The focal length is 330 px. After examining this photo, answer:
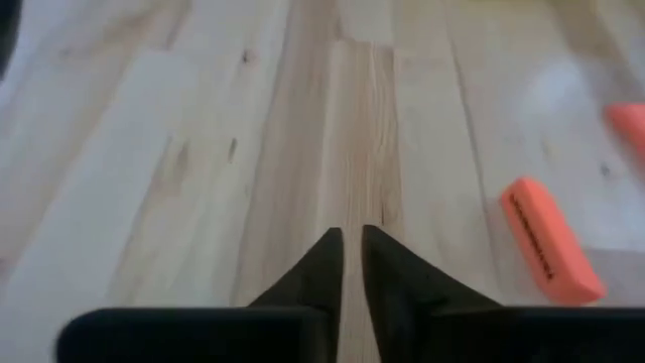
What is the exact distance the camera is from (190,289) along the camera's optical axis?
145 millimetres

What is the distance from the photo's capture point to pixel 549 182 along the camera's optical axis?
18.4 centimetres

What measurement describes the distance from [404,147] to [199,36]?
16.8 cm

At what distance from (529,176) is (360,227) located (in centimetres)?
10.5

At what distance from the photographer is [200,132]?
0.625 feet

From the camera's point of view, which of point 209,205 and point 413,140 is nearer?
point 209,205

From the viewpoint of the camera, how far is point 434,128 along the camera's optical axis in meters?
0.200

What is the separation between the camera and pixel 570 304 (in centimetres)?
14.8

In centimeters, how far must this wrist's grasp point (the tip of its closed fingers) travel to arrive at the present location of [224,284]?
7.2

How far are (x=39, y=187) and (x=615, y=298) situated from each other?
29.0cm

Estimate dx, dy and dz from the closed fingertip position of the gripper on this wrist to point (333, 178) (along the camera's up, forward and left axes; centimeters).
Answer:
(2.3, 6.9, 0.6)

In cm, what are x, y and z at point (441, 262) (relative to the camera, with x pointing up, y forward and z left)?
(-3.7, 15.7, -5.7)

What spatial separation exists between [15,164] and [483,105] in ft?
0.904

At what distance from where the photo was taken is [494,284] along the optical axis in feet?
0.501

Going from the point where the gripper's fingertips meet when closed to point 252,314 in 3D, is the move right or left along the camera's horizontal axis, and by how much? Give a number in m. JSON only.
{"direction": "left", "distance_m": 0.018}

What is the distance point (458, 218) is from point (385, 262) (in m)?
0.107

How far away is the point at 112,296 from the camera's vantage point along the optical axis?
142mm

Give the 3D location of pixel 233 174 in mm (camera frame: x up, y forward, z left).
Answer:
(6, 177, 49)

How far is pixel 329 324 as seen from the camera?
1.98 inches

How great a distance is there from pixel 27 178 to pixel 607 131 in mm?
339

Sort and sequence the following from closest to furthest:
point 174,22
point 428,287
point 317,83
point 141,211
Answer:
point 428,287 < point 141,211 < point 317,83 < point 174,22

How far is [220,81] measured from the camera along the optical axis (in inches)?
8.38

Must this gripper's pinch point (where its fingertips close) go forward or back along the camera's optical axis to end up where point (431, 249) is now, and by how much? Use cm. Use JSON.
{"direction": "forward", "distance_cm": 5.1}

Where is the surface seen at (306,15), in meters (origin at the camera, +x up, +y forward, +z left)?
(0.132, 0.253, 0.014)

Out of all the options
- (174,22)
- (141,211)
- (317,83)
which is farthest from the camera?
(174,22)

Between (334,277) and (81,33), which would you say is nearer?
(334,277)
